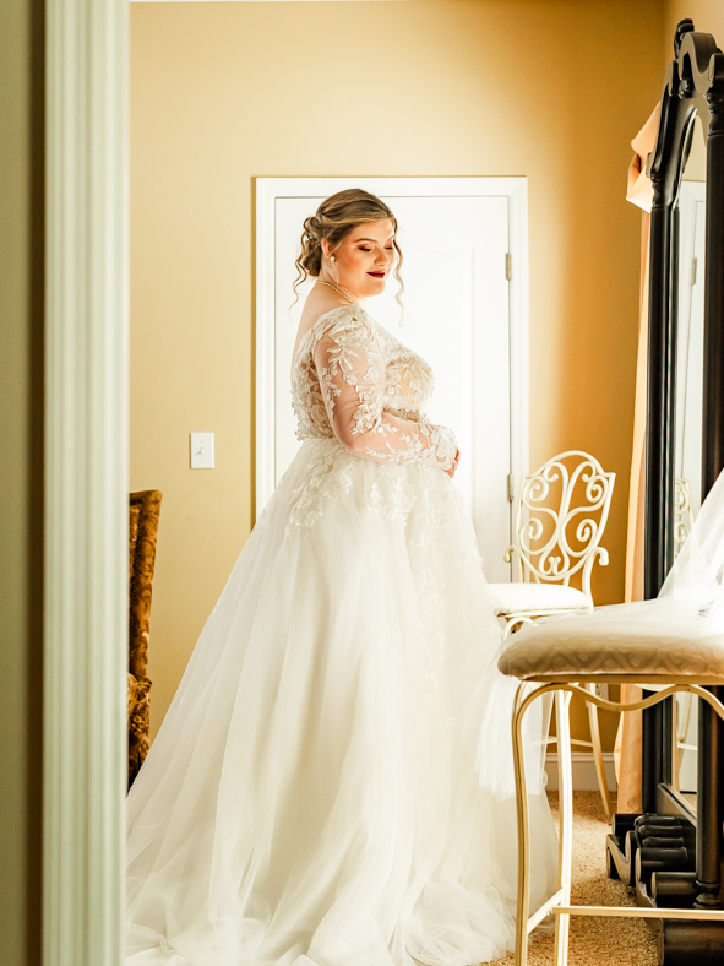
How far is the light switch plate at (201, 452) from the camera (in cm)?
343.6
